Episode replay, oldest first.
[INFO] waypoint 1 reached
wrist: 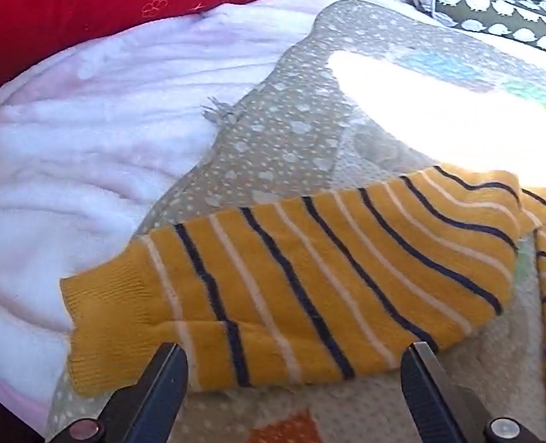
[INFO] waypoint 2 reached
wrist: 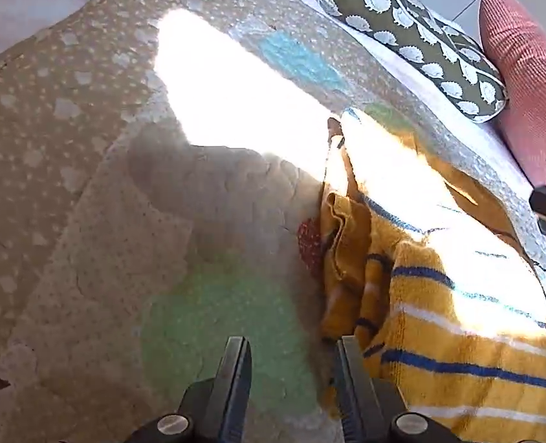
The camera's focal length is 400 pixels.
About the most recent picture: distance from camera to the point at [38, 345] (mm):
129
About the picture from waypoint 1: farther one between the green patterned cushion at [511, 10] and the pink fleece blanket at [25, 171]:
green patterned cushion
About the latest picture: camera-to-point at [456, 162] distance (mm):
436
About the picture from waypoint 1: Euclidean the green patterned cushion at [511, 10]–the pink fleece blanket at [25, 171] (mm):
705
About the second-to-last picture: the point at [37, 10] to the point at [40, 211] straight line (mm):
303
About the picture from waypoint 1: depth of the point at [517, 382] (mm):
166
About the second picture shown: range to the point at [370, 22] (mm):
494
